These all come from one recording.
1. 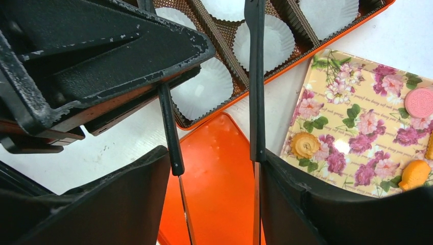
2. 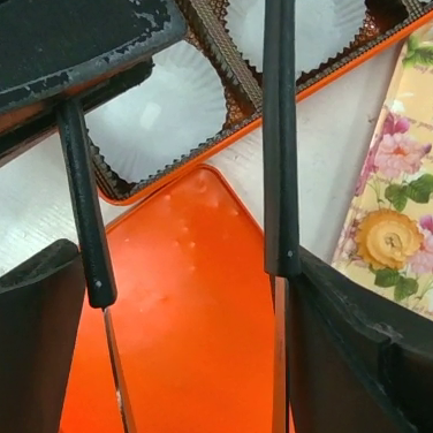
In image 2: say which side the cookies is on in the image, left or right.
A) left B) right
B
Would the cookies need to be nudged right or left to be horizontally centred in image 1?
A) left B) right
A
